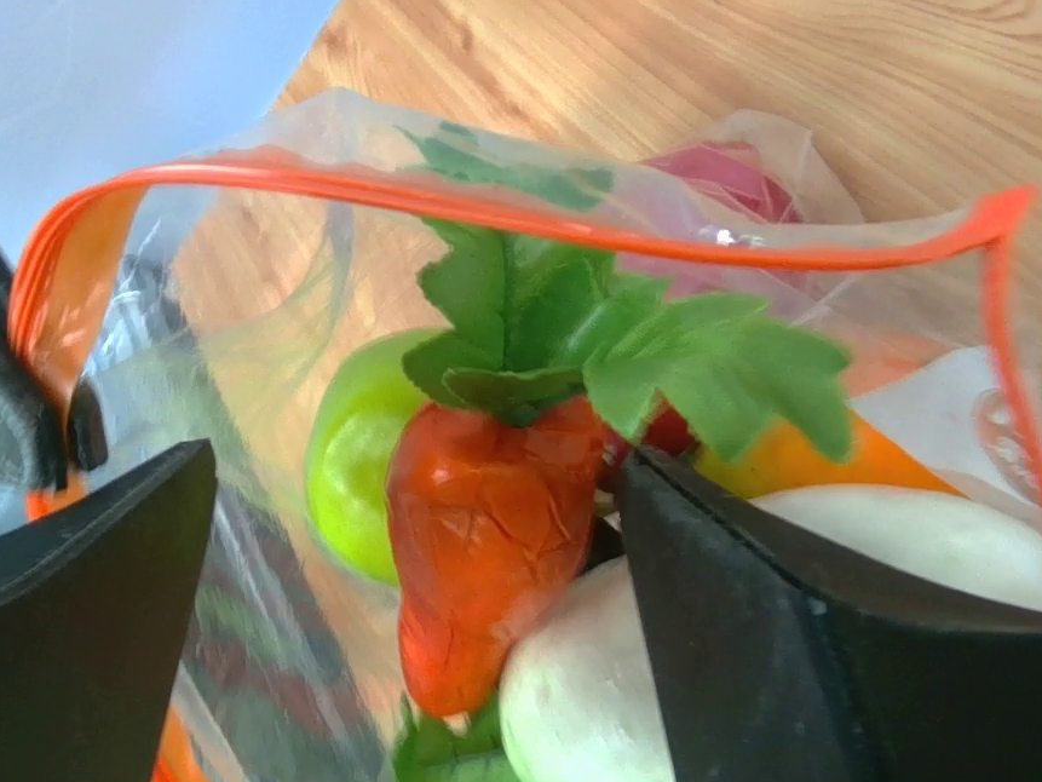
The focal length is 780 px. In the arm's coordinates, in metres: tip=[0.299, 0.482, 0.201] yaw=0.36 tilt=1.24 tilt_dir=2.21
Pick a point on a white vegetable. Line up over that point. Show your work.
White vegetable: pixel (587, 752)
Where the gripper would land: (427, 465)
Offset right in the picture ~ 0.006 m
Offset up in the picture ~ -0.059 m
Picture right, in the arm's axes = (cos(yaw), sin(yaw)) = (cos(0.36), sin(0.36)) = (0.936, 0.352)
Picture up, in the arm's axes = (-sin(yaw), cos(yaw)) = (-0.352, 0.936)
Move = offset right * picture right + offset up * picture up = 0.006 * (0.936, 0.352) + (-0.059) * (-0.352, 0.936) = (0.026, -0.053) m
Target = tip + move = (0.299, 0.482) + (0.026, -0.053) = (0.325, 0.429) m
Distance to move = sqrt(0.026**2 + (-0.053)**2) = 0.059 m
Already lined up (within 0.02 m)? 0.059 >= 0.02, so no
